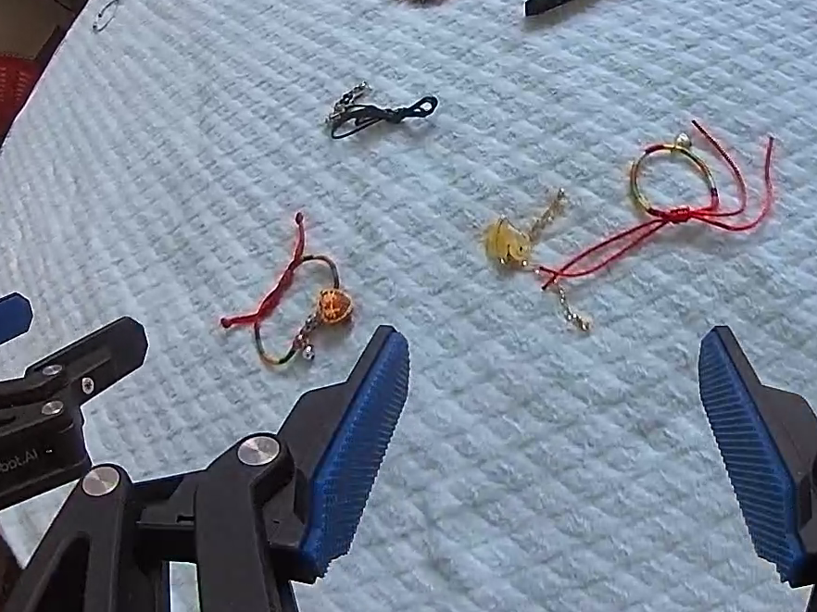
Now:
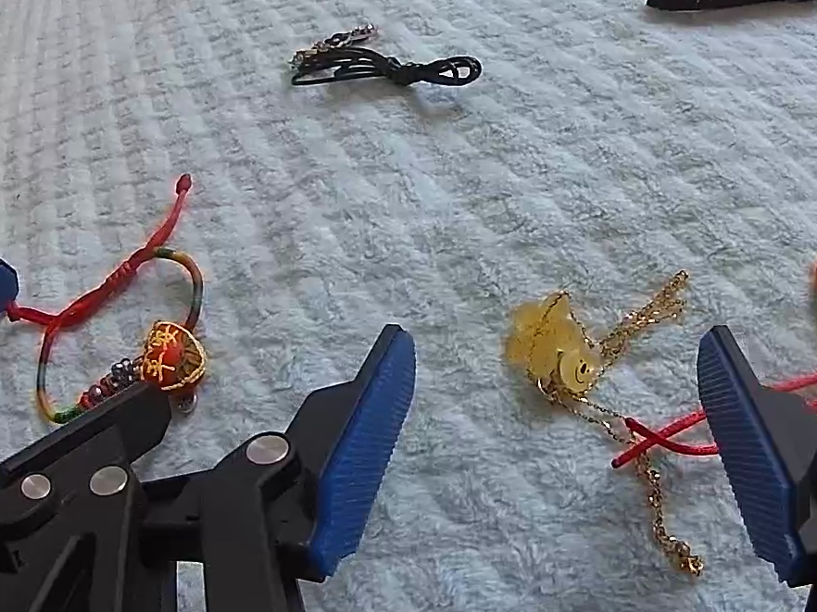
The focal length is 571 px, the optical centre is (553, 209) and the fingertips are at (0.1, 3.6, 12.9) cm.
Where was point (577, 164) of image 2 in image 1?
[500, 145]
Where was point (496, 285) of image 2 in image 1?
[474, 221]
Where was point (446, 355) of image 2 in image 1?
[460, 259]
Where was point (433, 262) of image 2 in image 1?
[443, 217]
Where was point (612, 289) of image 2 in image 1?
[529, 207]
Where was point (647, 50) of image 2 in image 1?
[529, 56]
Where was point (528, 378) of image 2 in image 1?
[498, 260]
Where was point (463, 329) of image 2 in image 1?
[465, 245]
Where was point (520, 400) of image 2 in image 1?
[497, 270]
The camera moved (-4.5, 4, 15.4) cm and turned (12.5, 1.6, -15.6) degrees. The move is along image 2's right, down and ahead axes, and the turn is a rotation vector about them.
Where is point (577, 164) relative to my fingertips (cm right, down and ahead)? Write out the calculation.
Same point in image 1: (500, 145)
Lens distortion: small
Corrected for the turn = (500, 145) rotated by (-12.5, -1.6, 15.6) degrees = (486, 254)
Disparity in x = 486 − 577 = -91 px
Pixels from centre = 486 − 553 = -67 px
Depth = (focal length × move right − pixels from centre × move ahead) ÷ disparity = (571 × (-4.5) − (-67) × 15.4) ÷ (-91) = (-2569.5 − (-1031.8)) ÷ (-91) = -1537.7 ÷ (-91) = 16.9 cm
Right of the camera = (x − centre x) × depth ÷ focal length = (577 − 553) × 16.9 ÷ 571 = 0.7 cm
Down from the camera = (y − centre y) × depth ÷ focal length = (164 − 209) × 16.9 ÷ 571 = -1.3 cm
From the fingertips = (right, down, depth) − fingertips = (0.7, -1.3, 16.9) − (0.1, 3.6, 12.9) = (0.6, -4.9, 4.0) cm
Between the fingers? no
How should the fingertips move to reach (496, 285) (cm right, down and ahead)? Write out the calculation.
Same point in image 1: (474, 221)
Lens distortion: small
Corrected for the turn = (474, 221) rotated by (-12.5, -1.6, 15.6) degrees = (438, 322)
Disparity in x = 438 − 496 = -58 px
Pixels from centre = 438 − 553 = -115 px
Depth = (focal length × move right − pixels from centre × move ahead) ÷ disparity = (571 × (-4.5) − (-115) × 15.4) ÷ (-58) = (-2569.5 − (-1771)) ÷ (-58) = -798.5 ÷ (-58) = 13.8 cm
Right of the camera = (x − centre x) × depth ÷ focal length = (496 − 553) × 13.8 ÷ 571 = -1.4 cm
Down from the camera = (y − centre y) × depth ÷ focal length = (285 − 209) × 13.8 ÷ 571 = 1.8 cm
From the fingertips = (right, down, depth) − fingertips = (-1.4, 1.8, 13.8) − (0.1, 3.6, 12.9) = (-1.5, -1.8, 0.9) cm
Between the fingers? maybe
